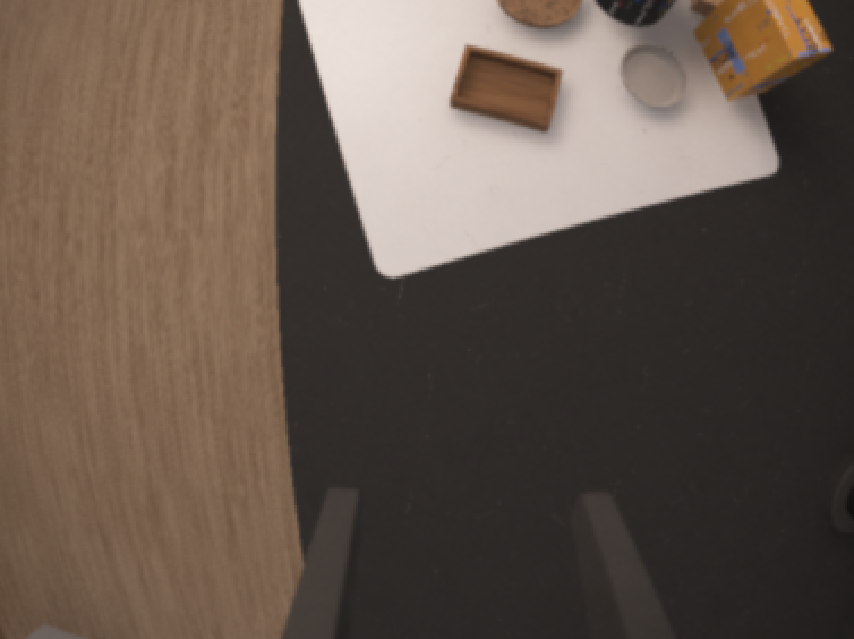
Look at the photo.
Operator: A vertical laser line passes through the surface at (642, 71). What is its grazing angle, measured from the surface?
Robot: 89°.
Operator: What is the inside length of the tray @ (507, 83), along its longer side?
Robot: 7.1 cm.
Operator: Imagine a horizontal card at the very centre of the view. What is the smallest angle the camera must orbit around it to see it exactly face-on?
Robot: 5°.
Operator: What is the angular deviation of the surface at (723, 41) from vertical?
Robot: 0°.
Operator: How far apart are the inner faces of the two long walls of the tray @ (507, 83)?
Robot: 4.3 cm.
